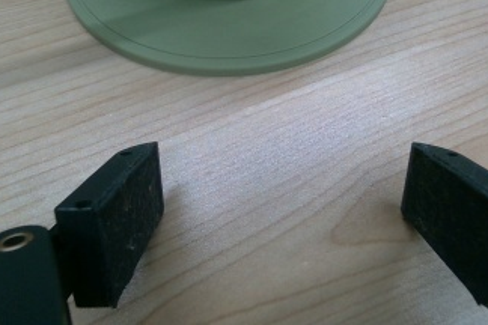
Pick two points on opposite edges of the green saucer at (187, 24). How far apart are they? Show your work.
Real span ≈ 12.4 cm
Opposite edges: (79, 19), (372, 19)
Apparent span = 372 - 79 = 293 px
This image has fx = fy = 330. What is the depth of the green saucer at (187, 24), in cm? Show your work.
Depth = focal length · real span / apparent span = 330 · 12.4 / 293 = 14.0 cm
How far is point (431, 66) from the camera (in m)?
0.130
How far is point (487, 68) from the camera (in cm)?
13.0
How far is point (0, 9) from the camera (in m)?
0.146
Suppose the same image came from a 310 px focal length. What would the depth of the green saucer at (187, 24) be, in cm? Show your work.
Depth = focal length · real span / apparent span = 310 · 12.4 / 293 = 13.1 cm
